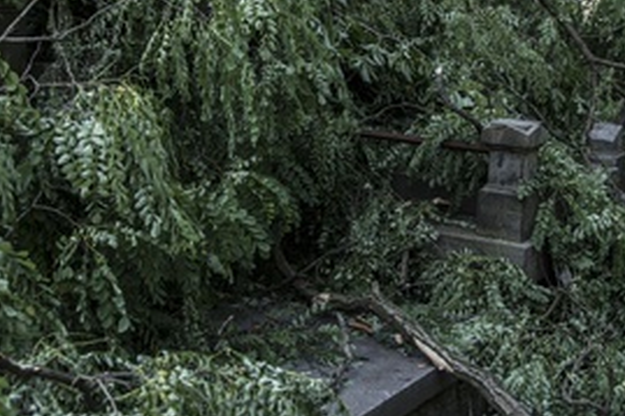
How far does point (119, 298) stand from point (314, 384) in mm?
660

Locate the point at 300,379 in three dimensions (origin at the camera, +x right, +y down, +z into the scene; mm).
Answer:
(-34, 533, 3516)

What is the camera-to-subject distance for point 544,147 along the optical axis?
5794mm

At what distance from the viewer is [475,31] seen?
229 inches

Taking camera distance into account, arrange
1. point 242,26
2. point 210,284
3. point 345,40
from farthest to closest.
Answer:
point 345,40, point 210,284, point 242,26

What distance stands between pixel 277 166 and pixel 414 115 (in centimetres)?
138

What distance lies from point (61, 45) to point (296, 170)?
129 centimetres

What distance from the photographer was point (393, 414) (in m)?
4.34

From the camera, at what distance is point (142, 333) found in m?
4.35

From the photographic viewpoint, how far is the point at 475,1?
6036 millimetres

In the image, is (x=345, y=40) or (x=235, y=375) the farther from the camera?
(x=345, y=40)

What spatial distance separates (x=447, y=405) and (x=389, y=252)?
0.93m

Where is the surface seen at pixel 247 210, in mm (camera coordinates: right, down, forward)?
(-251, 7, 4386)

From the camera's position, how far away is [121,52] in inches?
174

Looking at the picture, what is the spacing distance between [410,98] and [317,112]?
1.23 meters

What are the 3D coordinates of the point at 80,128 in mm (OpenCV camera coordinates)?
(-701, -241, 3422)

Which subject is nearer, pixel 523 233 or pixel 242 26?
pixel 242 26

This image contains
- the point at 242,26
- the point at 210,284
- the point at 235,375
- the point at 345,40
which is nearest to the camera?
the point at 235,375

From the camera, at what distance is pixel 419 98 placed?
621cm

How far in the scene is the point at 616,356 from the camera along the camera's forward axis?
4.82 m

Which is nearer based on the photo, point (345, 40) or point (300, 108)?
point (300, 108)

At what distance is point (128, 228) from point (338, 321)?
1.67 metres

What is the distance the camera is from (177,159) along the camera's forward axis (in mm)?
4457
